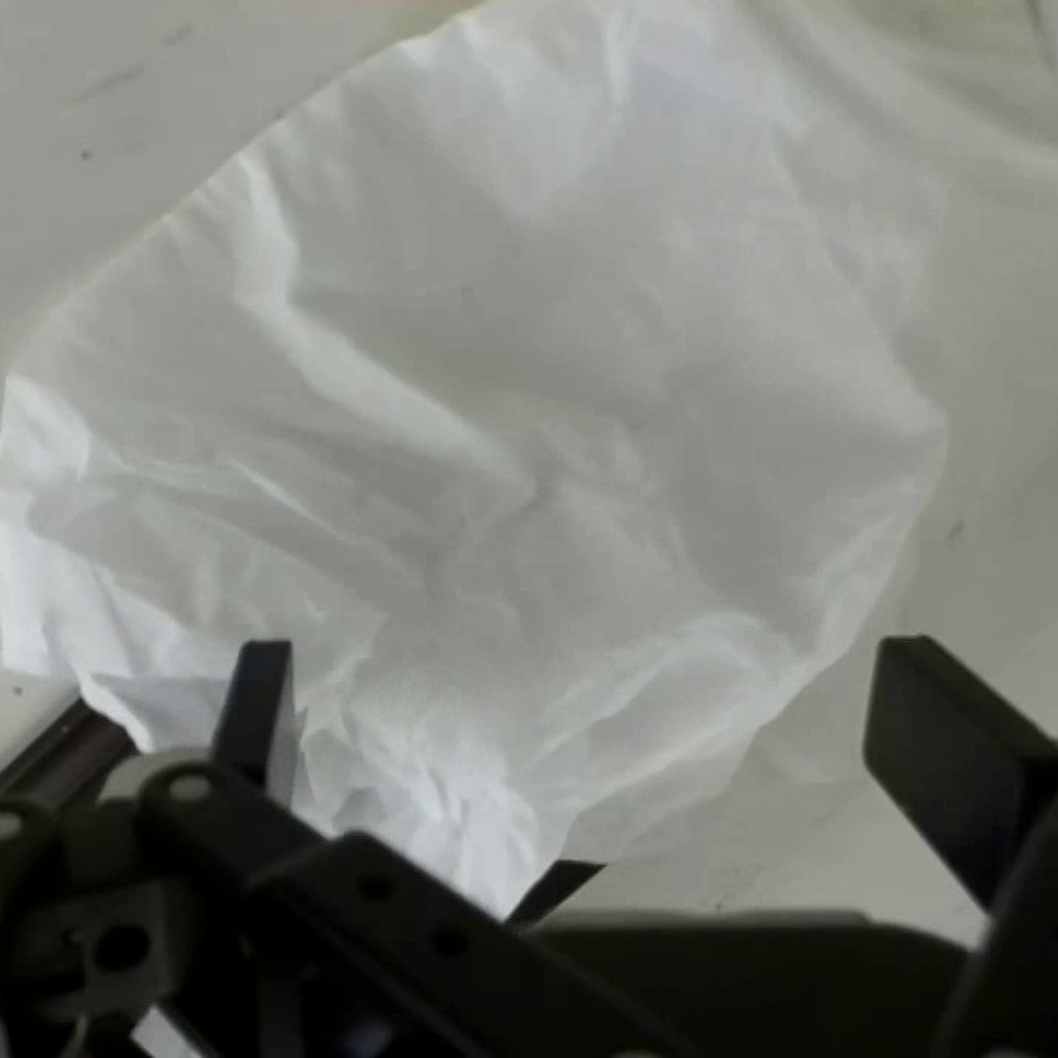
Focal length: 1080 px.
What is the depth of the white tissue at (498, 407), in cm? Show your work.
True size ≈ 13.4 cm
Edges: (156, 225), (870, 606)
Size in the image = √((870 − 156)² + (606 − 225)²) = 809 px
Depth = focal length × true size ÷ size in the image = 1080 × 13.4 ÷ 809 = 17.9 cm
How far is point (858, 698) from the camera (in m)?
0.252
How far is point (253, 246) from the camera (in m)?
0.160
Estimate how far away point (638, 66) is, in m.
0.159
